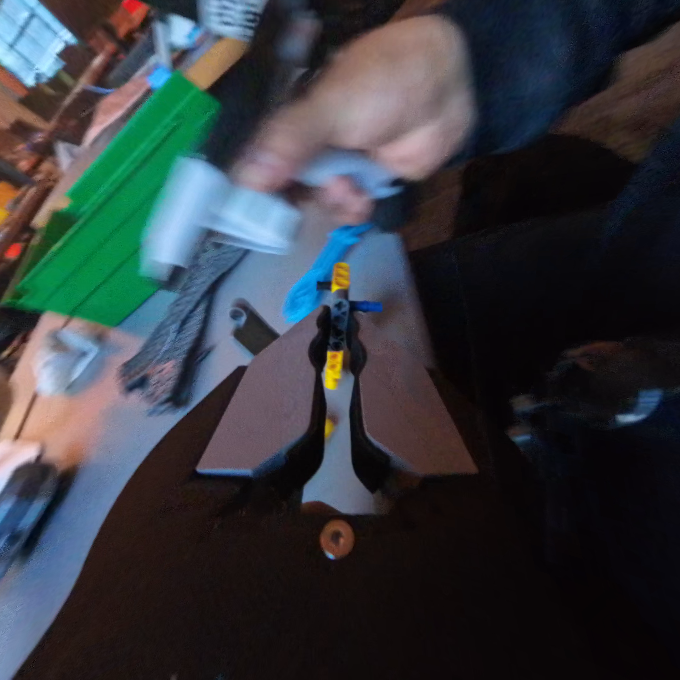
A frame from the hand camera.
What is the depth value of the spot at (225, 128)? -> About 12.5 centimetres.
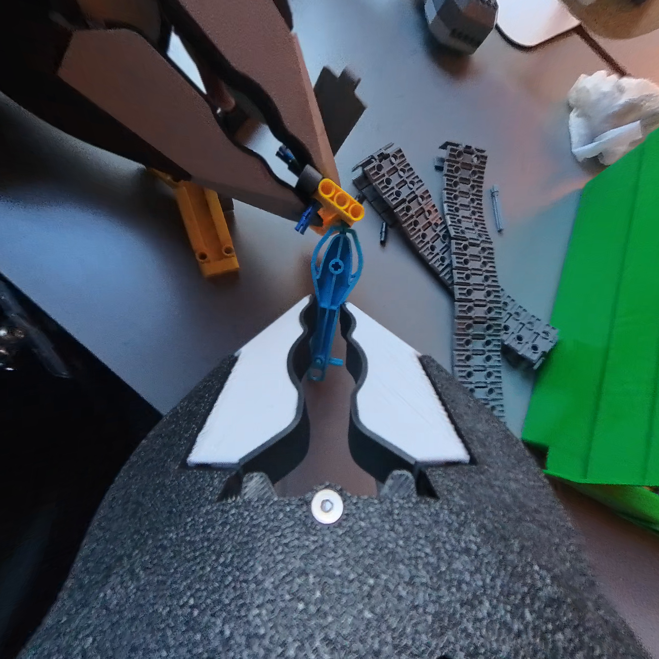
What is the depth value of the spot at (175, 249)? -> About 18.0 centimetres.
